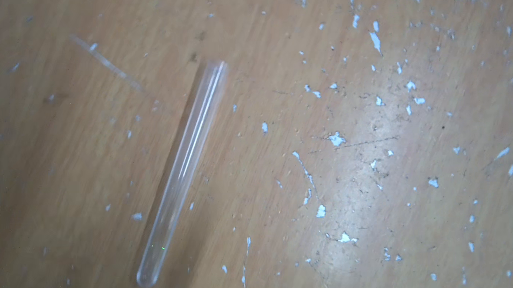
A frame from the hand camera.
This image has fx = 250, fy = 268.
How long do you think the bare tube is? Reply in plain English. In the real world, the longest dimension of the bare tube is about 15.7 centimeters.
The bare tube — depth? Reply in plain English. The distance between the lens and the bare tube is 17.5 centimeters.
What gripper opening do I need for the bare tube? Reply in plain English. The breadth of the bare tube is about 2.1 centimeters.
